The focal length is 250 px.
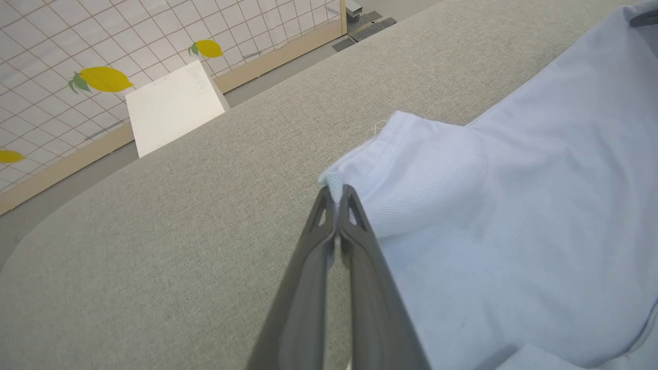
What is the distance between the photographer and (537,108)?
0.807 ft

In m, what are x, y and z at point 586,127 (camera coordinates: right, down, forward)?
(0.253, -0.047, 0.234)

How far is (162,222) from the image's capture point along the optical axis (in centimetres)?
24.3

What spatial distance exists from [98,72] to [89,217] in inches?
19.70

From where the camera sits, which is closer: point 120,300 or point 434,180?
point 434,180

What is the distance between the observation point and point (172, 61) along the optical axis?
637mm

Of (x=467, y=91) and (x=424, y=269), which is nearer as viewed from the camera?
(x=424, y=269)

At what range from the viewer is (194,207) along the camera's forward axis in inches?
9.65

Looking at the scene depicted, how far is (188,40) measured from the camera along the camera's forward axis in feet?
2.04

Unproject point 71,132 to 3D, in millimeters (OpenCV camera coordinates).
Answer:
(-673, -113, 629)

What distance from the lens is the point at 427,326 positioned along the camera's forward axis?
18.1cm

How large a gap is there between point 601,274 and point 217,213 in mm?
328

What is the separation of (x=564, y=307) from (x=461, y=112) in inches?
7.34

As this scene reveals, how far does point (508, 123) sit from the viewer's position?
242 millimetres

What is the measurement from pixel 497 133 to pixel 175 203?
12.78 inches

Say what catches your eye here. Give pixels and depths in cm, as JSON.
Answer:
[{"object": "white board", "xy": [172, 105], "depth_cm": 61.2}]

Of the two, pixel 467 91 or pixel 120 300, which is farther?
pixel 467 91

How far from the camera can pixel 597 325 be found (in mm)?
173
